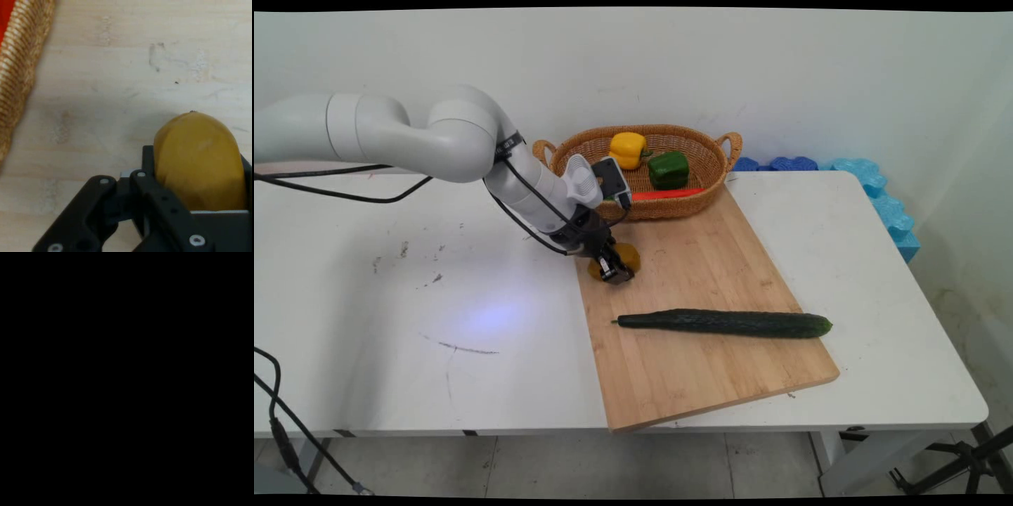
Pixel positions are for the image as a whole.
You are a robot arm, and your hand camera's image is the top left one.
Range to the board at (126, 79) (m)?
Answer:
The z-distance from the camera to the board at (126, 79) is 0.225 metres.
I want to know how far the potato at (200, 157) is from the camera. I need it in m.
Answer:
The distance between the lens and the potato at (200, 157) is 0.147 metres.
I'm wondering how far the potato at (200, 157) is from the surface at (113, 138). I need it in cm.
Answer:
The segment joining the surface at (113, 138) and the potato at (200, 157) has a length of 8.3 centimetres.
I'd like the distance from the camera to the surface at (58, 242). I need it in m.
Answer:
From the lens, the surface at (58, 242) is about 0.102 metres away.
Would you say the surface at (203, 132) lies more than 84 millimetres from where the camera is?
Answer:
yes
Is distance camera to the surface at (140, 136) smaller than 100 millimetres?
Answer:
no
